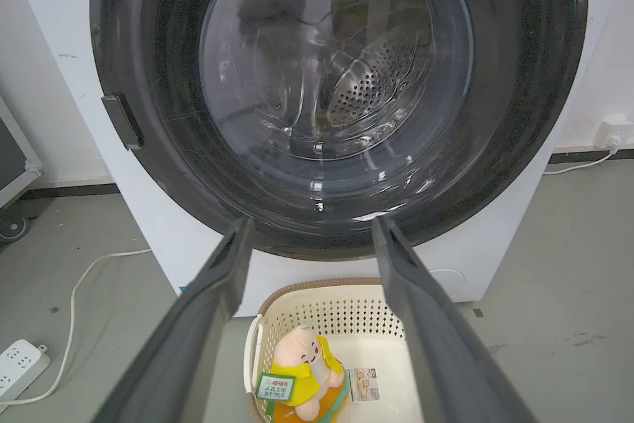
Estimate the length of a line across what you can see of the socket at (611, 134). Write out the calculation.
True span ~ 11.4 cm
Endpoints: (605, 149), (621, 116)
Span in the image = sqrt((621 - 605)**2 + (149 - 116)**2) = 37 px
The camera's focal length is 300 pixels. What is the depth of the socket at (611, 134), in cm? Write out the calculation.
Distance = focal length * true span / span in the image = 300 * 11.4 / 37 = 92.4 cm
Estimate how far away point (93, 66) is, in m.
0.317
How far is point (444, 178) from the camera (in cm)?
38.1
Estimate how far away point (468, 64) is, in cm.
33.2
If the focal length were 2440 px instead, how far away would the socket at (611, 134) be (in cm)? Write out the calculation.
Distance = focal length * true span / span in the image = 2440 * 11.4 / 37 = 751.8 cm
